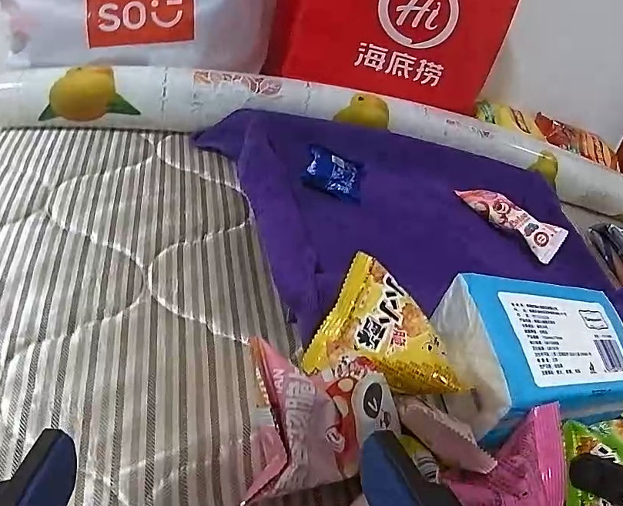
Depth of the point at <177, 263> from the viewer? -> Close to 28.9 centimeters.
For this image, determine the depth of the point at <423, 350>. -> Estimated at 23.1 centimeters.
Which one's further back, the point at <444, 155> or the point at <156, 123>? -> My answer is the point at <444, 155>.
Distance from camera: which is greater, the point at <352, 63> or the point at <325, 433>? -> the point at <352, 63>
I'd like the distance from the camera to the point at <591, 282>. -> Close to 39.5 centimeters.
dist the point at <423, 350> to the point at <444, 155>? -> Looks like 28.8 centimeters.
